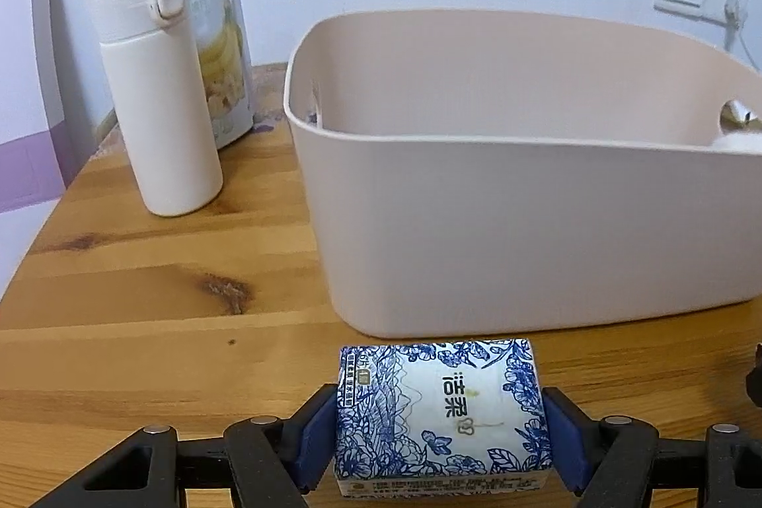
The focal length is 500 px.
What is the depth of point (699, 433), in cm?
21.1
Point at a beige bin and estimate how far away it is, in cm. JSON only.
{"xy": [550, 217], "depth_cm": 18.2}
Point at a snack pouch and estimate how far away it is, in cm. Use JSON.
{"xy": [227, 51], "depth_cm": 35.8}
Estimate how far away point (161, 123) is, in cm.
26.8
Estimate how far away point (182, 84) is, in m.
0.263
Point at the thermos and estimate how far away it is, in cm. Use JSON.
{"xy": [157, 91], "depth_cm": 25.2}
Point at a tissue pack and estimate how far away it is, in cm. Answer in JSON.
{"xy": [443, 416], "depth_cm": 13.2}
